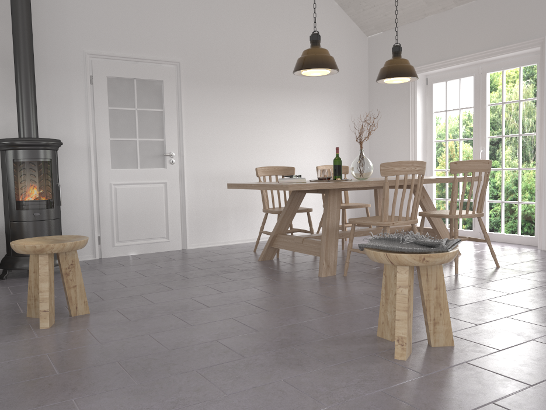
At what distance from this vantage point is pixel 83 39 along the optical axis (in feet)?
16.8

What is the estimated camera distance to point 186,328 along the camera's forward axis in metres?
2.84

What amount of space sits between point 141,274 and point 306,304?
172 centimetres

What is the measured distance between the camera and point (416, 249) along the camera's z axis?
2.36 meters

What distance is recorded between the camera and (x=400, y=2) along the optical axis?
6.21 metres

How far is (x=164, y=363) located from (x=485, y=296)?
2166mm

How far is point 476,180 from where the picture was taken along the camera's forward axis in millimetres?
5086

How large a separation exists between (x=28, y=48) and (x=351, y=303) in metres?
3.46

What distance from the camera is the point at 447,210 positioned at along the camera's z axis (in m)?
4.68

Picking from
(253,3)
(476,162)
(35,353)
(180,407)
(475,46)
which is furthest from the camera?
(253,3)

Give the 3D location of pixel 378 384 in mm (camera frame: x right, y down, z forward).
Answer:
(418, 709, 2050)

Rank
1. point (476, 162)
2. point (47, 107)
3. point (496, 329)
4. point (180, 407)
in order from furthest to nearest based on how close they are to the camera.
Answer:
1. point (47, 107)
2. point (476, 162)
3. point (496, 329)
4. point (180, 407)

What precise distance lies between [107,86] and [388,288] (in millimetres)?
3893

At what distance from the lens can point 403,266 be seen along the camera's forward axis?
2.33 m

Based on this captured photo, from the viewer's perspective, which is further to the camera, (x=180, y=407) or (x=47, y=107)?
(x=47, y=107)

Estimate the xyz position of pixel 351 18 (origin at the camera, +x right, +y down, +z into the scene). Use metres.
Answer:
(1.04, -2.48, 6.91)

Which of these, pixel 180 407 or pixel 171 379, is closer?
pixel 180 407

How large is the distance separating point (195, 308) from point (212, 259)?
1861 millimetres

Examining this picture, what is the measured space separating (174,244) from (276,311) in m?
2.80

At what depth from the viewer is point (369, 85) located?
23.4 feet

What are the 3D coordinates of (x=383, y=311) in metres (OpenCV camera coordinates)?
(0.55, 0.53, 2.59)

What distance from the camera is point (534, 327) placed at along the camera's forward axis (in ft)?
8.94

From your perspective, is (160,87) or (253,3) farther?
(253,3)
